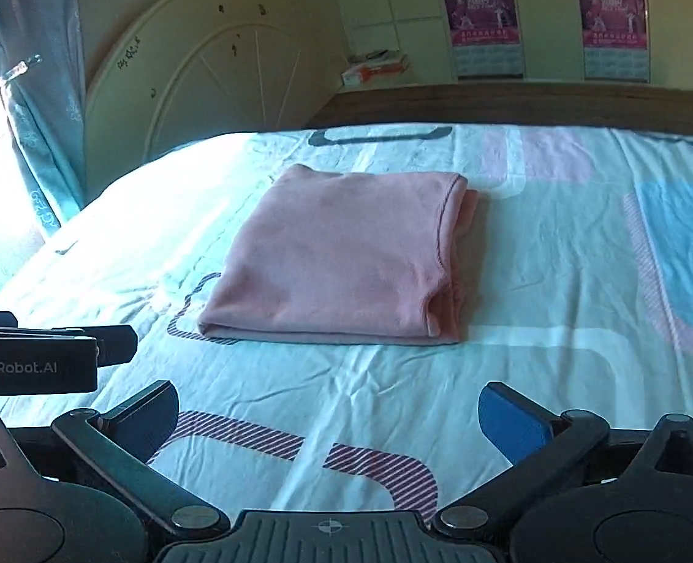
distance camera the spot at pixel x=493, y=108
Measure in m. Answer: 1.671 meters
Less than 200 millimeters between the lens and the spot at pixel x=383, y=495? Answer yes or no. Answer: no
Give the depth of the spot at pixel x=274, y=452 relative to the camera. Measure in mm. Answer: 336 millimeters
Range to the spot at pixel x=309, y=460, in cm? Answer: 32.6 centimeters
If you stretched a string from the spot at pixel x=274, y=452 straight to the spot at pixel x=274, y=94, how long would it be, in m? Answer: 1.652 meters
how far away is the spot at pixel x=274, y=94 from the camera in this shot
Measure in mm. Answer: 1713 millimeters
